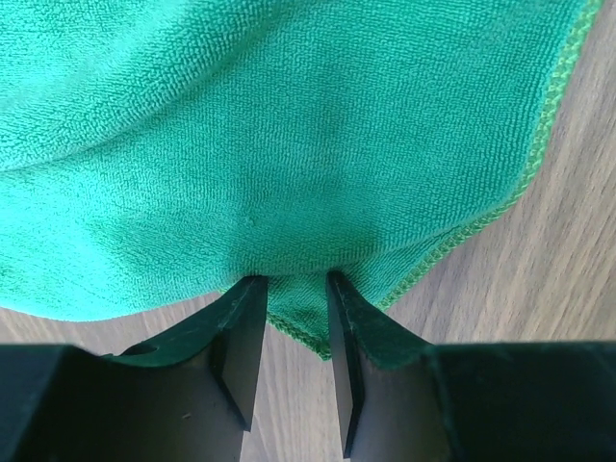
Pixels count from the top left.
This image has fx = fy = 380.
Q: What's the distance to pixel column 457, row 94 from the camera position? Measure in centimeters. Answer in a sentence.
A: The camera sees pixel column 457, row 94 at a depth of 10.0 cm.
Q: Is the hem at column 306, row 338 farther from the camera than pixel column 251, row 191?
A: Yes.
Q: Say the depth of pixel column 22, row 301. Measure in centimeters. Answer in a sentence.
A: The camera sees pixel column 22, row 301 at a depth of 15.3 cm.
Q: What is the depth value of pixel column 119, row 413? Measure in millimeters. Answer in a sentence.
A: Pixel column 119, row 413 sits 44 mm from the camera.
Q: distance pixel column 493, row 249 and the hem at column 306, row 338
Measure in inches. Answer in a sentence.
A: A string stretched from pixel column 493, row 249 to the hem at column 306, row 338 would measure 3.1 in.
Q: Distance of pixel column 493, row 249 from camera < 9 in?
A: Yes.
